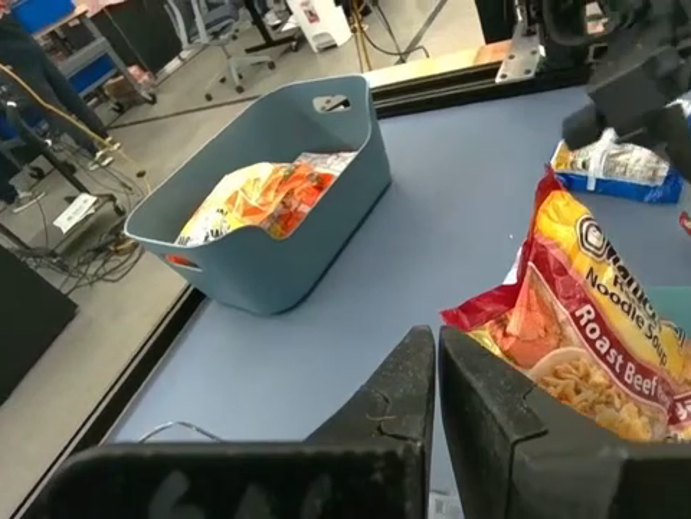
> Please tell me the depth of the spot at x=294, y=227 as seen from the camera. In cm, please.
45.9 cm
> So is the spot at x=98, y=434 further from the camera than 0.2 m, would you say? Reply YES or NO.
YES
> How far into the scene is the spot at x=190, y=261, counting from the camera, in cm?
46.0 cm
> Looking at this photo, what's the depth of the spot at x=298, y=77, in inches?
142.8 in
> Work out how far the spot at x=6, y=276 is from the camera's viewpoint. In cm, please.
225.0 cm
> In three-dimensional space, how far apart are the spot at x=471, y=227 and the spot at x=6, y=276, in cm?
244.3 cm
